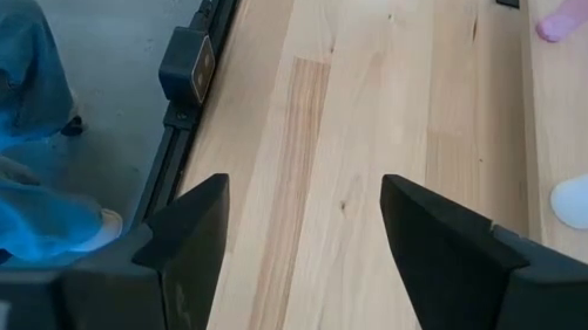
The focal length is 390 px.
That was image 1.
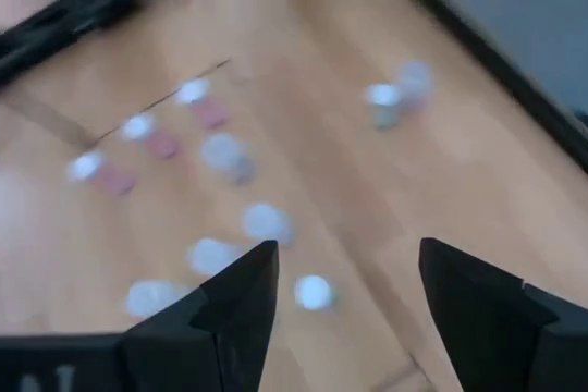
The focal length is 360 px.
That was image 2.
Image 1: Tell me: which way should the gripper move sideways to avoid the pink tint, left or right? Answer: left
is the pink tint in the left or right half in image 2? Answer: left
